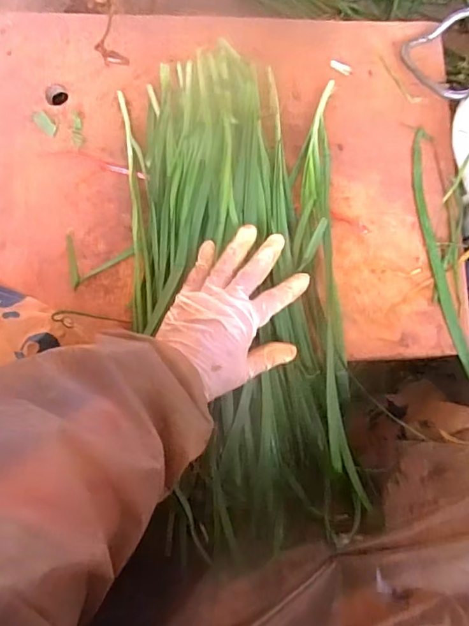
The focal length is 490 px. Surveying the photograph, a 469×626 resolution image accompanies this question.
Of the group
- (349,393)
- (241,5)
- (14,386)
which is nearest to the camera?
(14,386)

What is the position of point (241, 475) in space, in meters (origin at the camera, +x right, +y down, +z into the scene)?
(0.006, 0.154, 0.467)

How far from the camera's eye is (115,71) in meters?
0.505

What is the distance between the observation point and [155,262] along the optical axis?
465 millimetres

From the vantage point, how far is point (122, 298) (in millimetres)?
478

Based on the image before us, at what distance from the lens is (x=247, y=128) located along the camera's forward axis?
1.494ft

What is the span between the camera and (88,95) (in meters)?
0.499

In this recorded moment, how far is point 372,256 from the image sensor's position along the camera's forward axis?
0.512 meters

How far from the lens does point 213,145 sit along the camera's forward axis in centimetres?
45.3

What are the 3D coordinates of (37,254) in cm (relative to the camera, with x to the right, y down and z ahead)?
(-19.0, -5.7, 47.3)

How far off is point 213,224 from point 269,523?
289mm

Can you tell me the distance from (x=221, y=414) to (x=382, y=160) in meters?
0.314

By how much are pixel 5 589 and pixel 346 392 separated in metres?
0.351

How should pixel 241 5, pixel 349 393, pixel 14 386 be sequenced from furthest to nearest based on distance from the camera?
pixel 241 5, pixel 349 393, pixel 14 386

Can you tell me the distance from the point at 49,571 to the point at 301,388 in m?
0.275

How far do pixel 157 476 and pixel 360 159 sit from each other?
38.3 cm

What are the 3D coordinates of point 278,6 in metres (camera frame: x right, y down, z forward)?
(0.080, -0.554, 0.889)

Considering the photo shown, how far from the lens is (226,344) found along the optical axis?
1.335ft

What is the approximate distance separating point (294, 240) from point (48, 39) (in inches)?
12.74

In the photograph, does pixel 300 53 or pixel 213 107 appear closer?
pixel 213 107

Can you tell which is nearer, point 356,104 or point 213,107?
point 213,107

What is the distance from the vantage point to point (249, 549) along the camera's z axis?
46.6 centimetres
